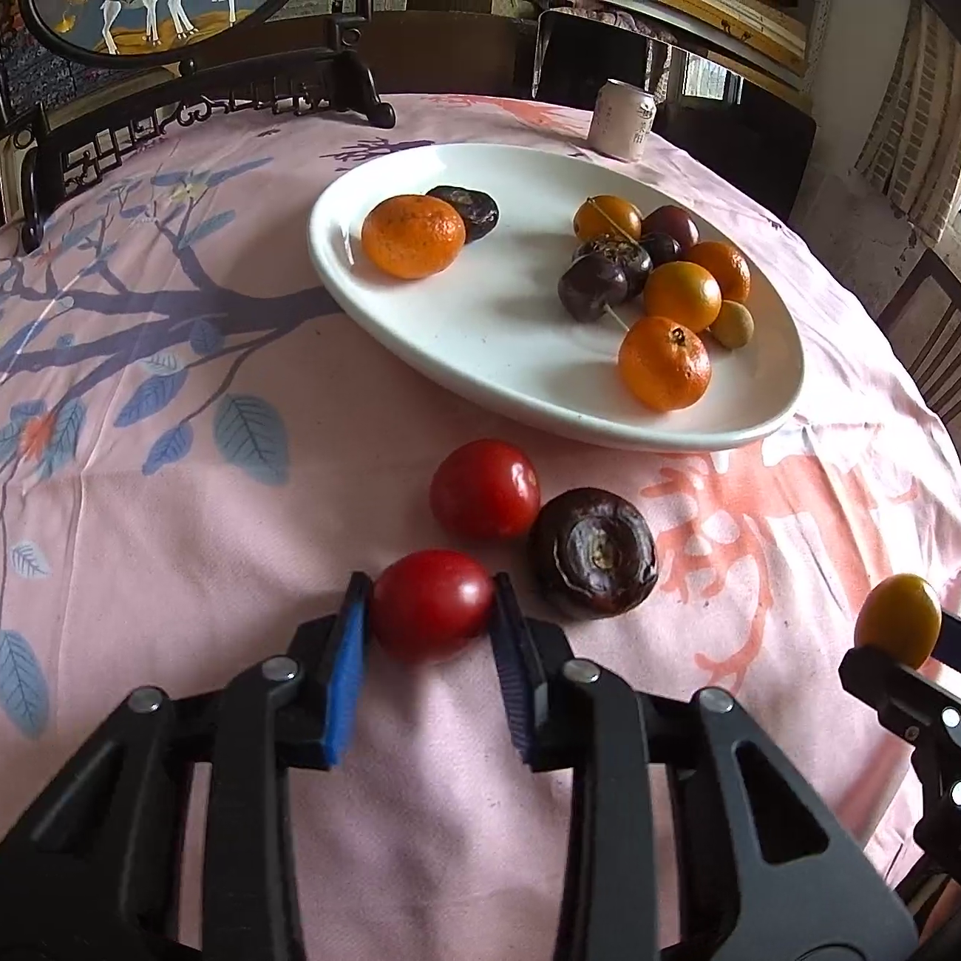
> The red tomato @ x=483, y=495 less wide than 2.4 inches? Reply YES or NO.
YES.
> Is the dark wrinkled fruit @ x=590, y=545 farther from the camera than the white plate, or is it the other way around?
white plate
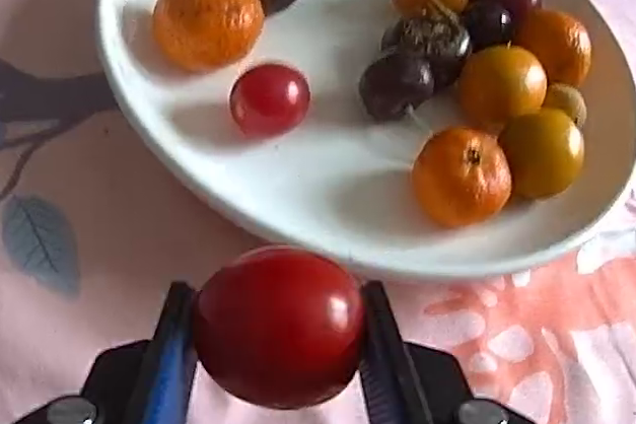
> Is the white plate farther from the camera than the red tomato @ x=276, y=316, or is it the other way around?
white plate
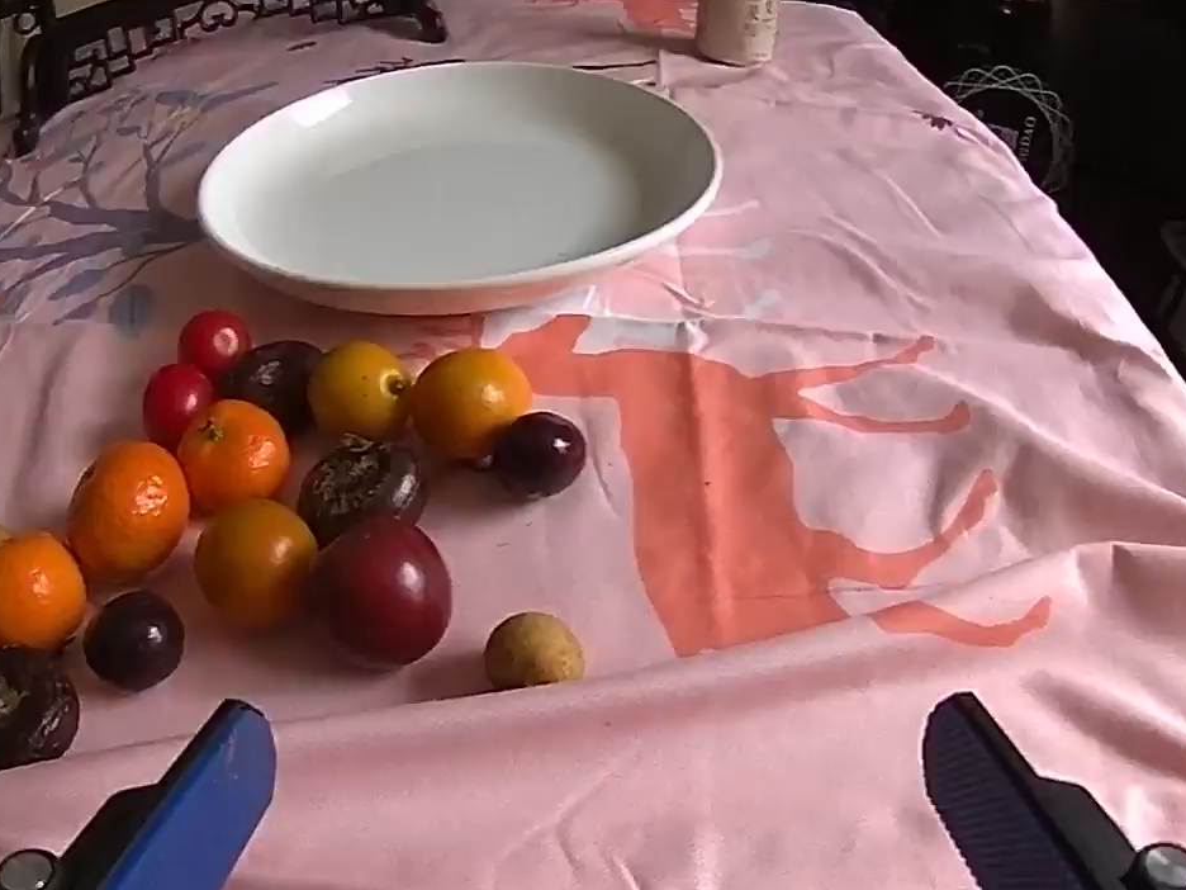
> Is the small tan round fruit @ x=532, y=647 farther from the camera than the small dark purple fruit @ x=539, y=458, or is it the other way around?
small dark purple fruit
